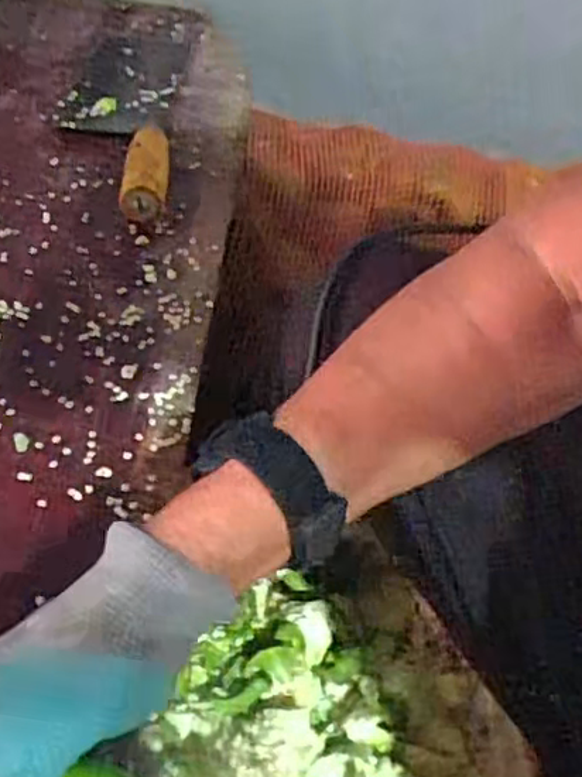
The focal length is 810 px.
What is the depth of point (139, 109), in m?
0.597
